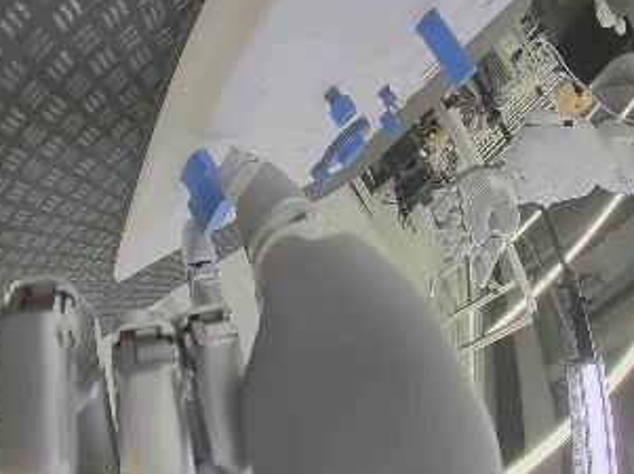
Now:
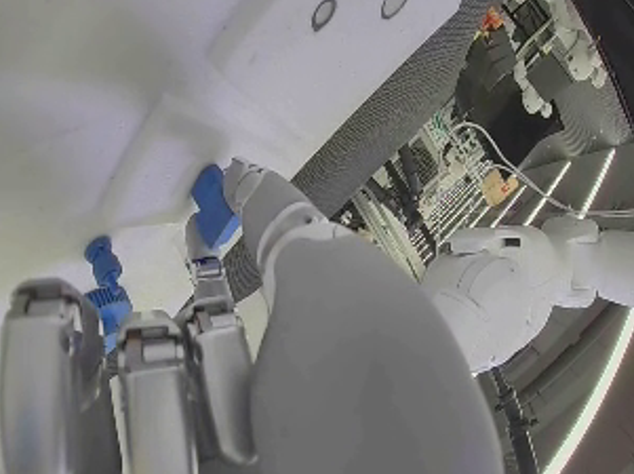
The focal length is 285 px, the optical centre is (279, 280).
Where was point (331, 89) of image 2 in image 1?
[473, 26]
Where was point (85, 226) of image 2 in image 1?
[386, 77]
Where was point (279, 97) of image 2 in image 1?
[458, 31]
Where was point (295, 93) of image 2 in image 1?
[463, 29]
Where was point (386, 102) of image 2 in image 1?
[487, 26]
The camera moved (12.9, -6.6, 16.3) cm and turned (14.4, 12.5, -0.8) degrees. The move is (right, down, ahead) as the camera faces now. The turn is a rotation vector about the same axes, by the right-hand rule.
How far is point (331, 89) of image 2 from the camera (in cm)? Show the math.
In image 1: (473, 26)
Lens distortion: too large to triangulate
Depth by eye ≈ 15.5 cm
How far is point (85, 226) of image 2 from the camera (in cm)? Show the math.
In image 1: (386, 77)
Lens distortion: too large to triangulate
Depth by eye ≈ 10.6 cm
